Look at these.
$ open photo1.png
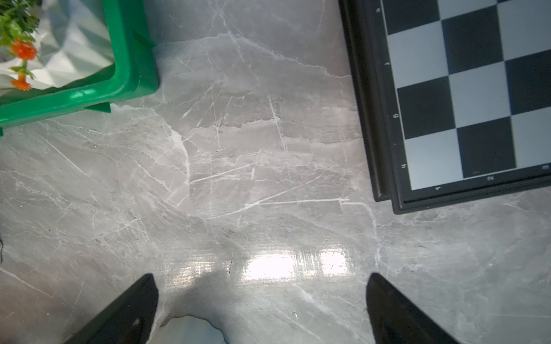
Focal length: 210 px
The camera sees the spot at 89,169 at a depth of 216 millimetres.
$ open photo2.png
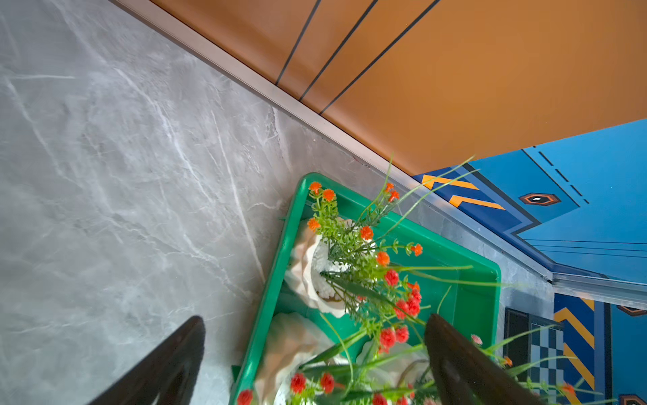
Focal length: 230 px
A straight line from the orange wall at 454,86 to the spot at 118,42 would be 338 millimetres long.
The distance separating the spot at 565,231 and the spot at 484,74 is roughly 399 millimetres.
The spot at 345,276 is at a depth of 186 millimetres.
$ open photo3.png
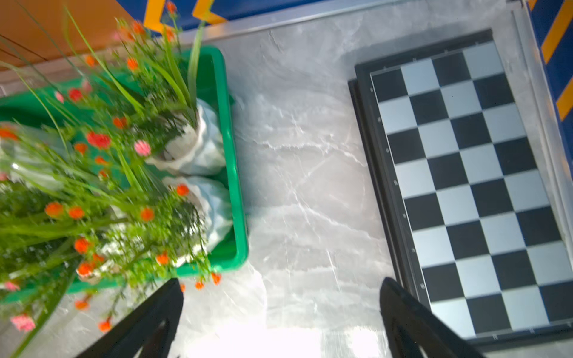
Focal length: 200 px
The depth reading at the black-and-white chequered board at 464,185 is 220 millimetres.
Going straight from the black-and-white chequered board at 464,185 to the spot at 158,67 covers 319 millimetres.
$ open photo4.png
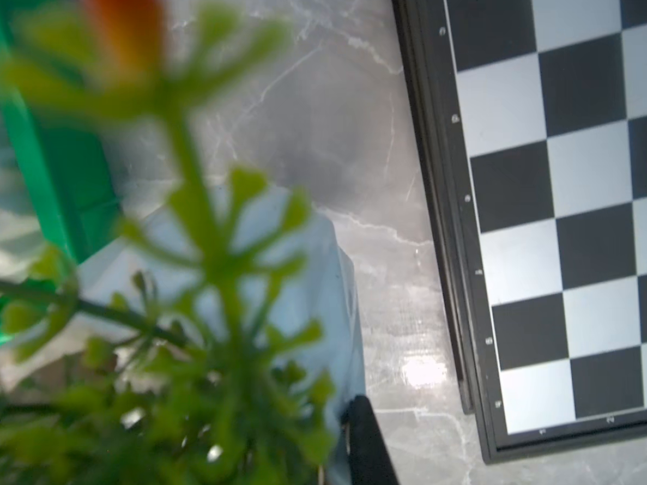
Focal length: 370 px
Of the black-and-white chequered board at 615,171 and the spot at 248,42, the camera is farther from the spot at 248,42.
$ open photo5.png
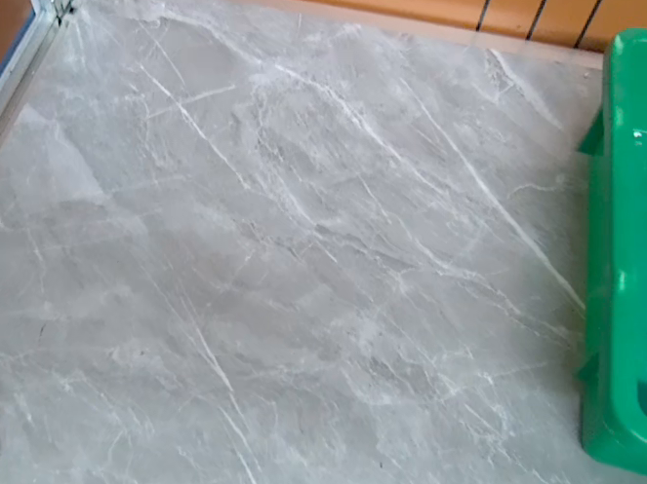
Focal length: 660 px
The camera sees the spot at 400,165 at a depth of 431 millimetres.
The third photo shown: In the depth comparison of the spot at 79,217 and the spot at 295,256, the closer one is the spot at 79,217.
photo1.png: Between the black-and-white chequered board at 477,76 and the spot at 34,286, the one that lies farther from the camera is the spot at 34,286.
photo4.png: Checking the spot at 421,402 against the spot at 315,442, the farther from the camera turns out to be the spot at 421,402.
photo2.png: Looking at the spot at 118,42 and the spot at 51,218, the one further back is the spot at 118,42.
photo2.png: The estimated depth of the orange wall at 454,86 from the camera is 229 millimetres.
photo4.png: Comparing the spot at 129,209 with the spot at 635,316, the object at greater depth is the spot at 129,209.
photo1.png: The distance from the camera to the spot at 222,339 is 231 millimetres.
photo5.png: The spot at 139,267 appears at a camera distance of 370 millimetres.
